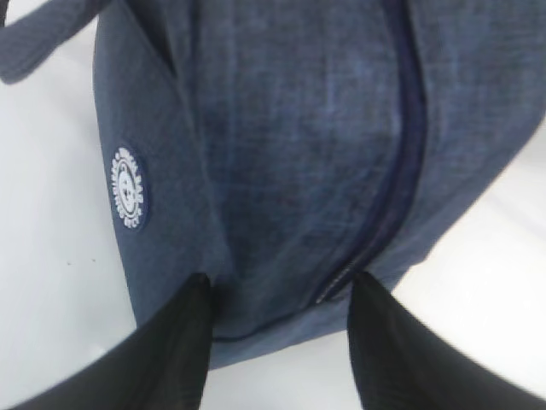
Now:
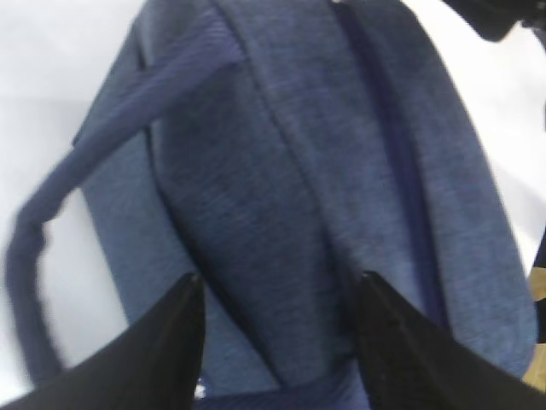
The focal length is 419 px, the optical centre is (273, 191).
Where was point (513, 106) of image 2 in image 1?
out of view
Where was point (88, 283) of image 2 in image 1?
[82, 154]
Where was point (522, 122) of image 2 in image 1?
out of view
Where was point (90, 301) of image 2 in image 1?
[81, 170]
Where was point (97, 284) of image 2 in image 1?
[91, 157]
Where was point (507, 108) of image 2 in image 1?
out of view
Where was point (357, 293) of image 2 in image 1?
on the gripper
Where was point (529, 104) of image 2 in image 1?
out of view
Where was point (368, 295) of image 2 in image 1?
on the gripper
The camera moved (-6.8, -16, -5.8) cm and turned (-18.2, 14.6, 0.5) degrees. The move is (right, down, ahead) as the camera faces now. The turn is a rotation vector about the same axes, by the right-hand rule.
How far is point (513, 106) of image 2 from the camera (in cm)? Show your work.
Same point in image 1: out of view, so can't triangulate
Depth by eye ≈ 50.3 cm
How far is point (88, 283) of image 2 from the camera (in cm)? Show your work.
Same point in image 1: (82, 154)
Lens distortion: small
With the camera's turn undone = (82, 154) rotated by (18.2, -14.6, -0.5) degrees = (-97, -8)
Shift in y = -8 - 283 = -291 px
Pixels from centre = -8 - 191 = -199 px
Depth = (focal length × move down - pixels from centre × move ahead) / shift = (419 × (-16) - (-199) × (-5.8)) / (-291) = (-6704 - 1154.2) / (-291) = -7858.2 / (-291) = 27.0 cm
